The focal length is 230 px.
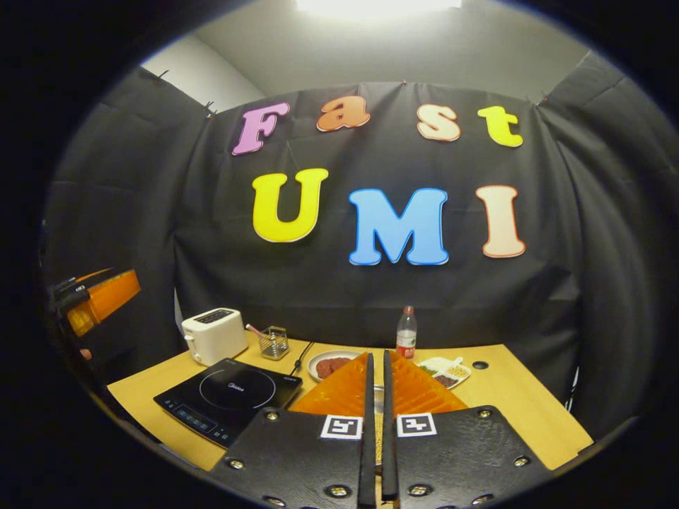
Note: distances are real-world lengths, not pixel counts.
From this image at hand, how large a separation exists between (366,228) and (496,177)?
55.5 cm

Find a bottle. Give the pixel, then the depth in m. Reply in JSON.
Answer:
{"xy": [406, 332], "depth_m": 0.637}

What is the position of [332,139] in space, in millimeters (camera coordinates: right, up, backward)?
(-48, 541, -840)

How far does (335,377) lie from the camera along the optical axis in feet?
0.35

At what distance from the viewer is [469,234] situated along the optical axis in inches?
27.56

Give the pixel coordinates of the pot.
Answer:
(377, 430)

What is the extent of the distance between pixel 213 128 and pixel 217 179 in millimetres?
394

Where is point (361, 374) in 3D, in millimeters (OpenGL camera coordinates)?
(10, -75, -109)

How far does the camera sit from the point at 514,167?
637 millimetres

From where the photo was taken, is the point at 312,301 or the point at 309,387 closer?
the point at 309,387

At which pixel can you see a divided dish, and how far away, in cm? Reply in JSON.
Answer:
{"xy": [446, 370], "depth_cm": 54.3}

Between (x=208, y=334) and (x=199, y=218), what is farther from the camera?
(x=199, y=218)

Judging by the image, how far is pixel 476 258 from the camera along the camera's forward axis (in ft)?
2.26

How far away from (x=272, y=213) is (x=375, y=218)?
16.14 inches

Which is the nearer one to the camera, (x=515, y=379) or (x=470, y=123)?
(x=515, y=379)

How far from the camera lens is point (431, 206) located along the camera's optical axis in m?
0.74

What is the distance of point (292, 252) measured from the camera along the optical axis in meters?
0.87

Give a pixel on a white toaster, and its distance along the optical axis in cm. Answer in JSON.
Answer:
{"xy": [215, 336], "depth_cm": 59.2}

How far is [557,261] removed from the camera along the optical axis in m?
0.54

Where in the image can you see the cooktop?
(227, 399)

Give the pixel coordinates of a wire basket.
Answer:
[270, 341]

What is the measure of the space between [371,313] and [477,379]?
0.46 metres

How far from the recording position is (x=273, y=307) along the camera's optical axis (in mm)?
887
